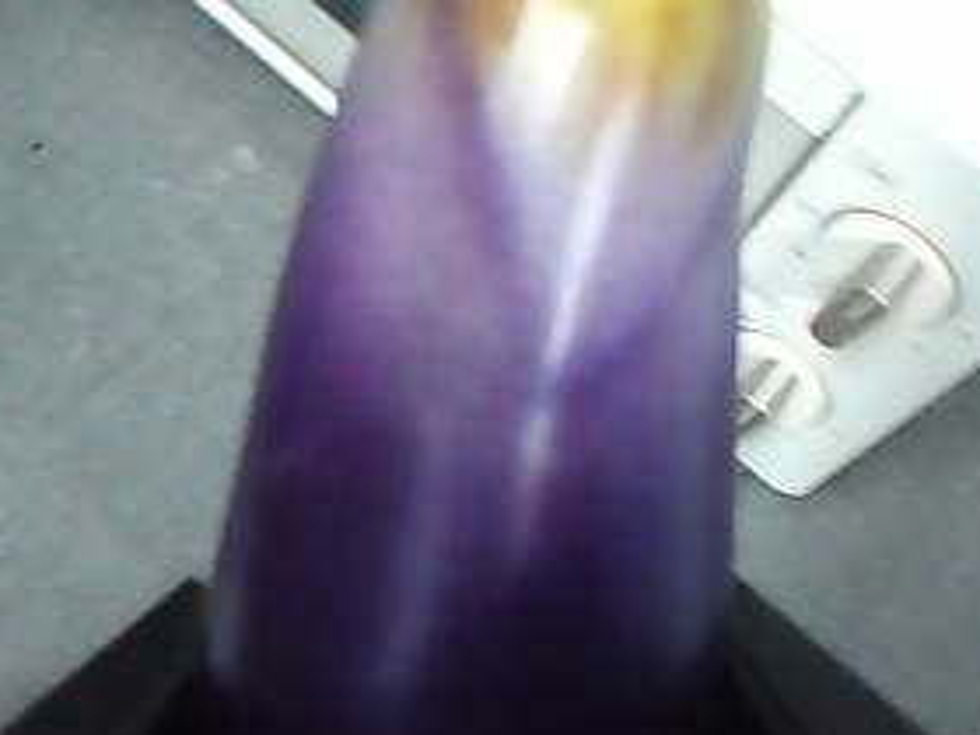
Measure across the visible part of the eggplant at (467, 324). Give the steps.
True size ≈ 2.6 cm
Edge pixels: (275, 313), (733, 341)
Size in the image = √((733 − 275)² + (341 − 313)²) = 459 px
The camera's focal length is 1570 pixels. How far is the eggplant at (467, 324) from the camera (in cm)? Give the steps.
Depth = focal length × true size ÷ size in the image = 1570 × 2.6 ÷ 459 = 8.9 cm
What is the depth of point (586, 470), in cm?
8.4
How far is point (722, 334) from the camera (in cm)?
9.0
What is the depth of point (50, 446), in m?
0.479
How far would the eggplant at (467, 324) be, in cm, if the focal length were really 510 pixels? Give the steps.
Depth = focal length × true size ÷ size in the image = 510 × 2.6 ÷ 459 = 2.9 cm
